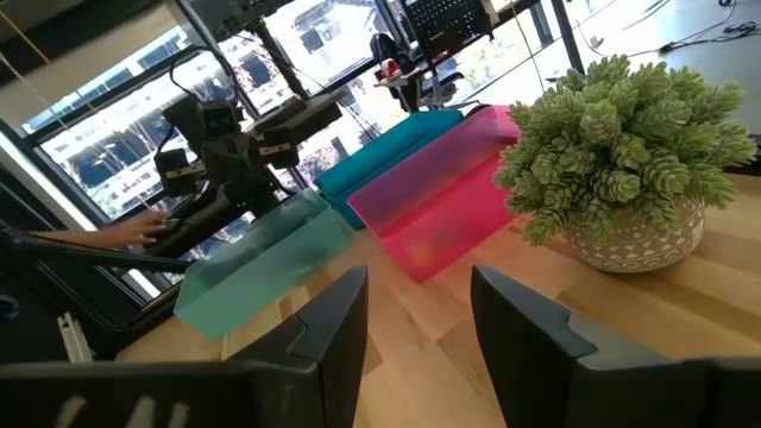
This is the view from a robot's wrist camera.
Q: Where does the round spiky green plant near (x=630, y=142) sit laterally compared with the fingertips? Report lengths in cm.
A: Right by 12.8 cm.
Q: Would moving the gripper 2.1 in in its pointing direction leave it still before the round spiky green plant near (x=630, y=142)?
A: Yes.
